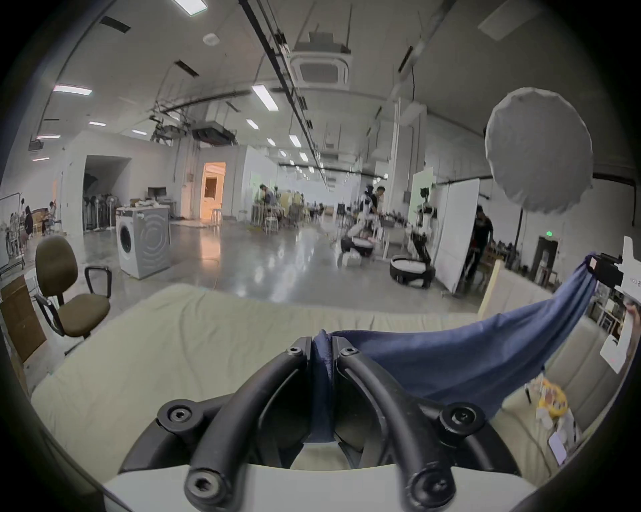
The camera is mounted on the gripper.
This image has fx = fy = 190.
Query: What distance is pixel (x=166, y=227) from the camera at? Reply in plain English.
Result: The depth at pixel (x=166, y=227) is 1.87 meters.
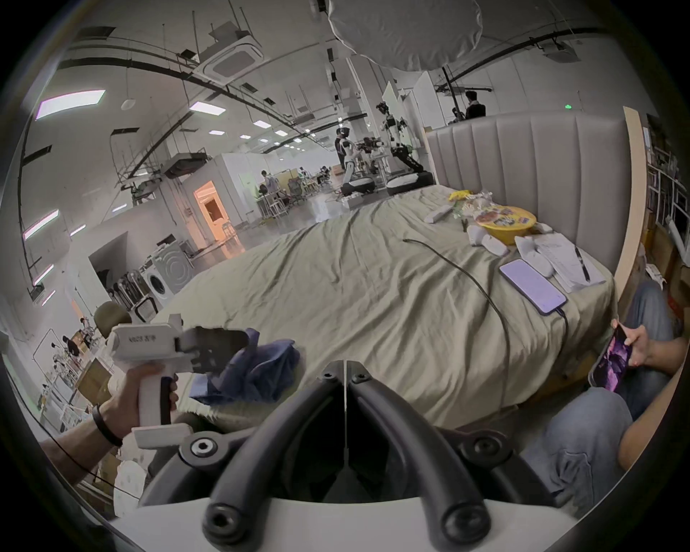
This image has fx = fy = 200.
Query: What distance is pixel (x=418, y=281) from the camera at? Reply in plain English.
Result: The depth at pixel (x=418, y=281) is 0.44 meters.
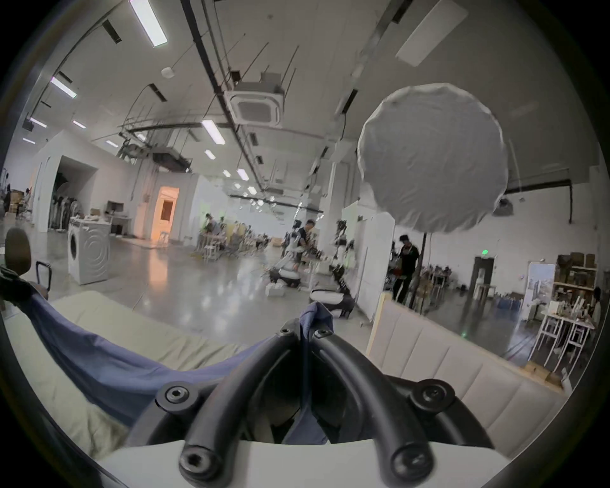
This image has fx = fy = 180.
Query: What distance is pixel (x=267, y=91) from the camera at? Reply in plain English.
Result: The depth at pixel (x=267, y=91) is 2.20 meters.
